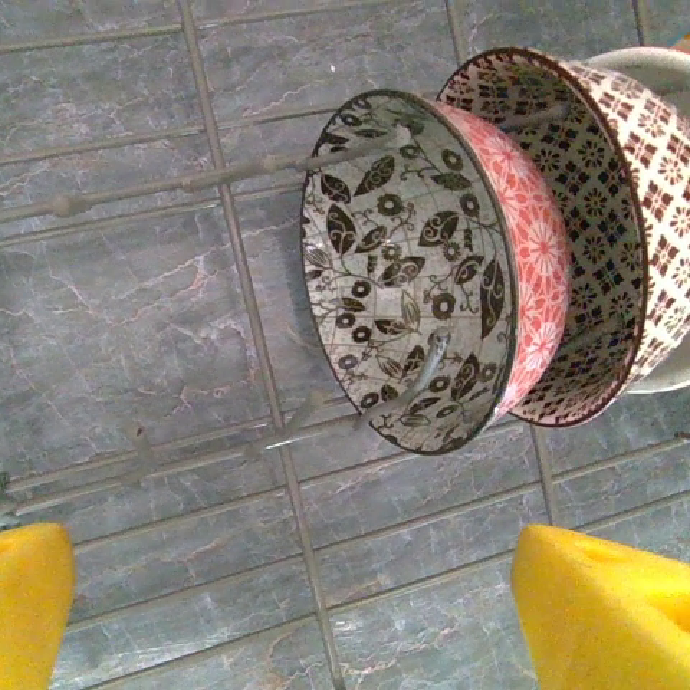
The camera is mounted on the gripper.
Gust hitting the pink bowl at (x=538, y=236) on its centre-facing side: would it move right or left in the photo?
Right
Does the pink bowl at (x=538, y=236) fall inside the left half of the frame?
No
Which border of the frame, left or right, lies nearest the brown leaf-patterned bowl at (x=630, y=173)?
Right
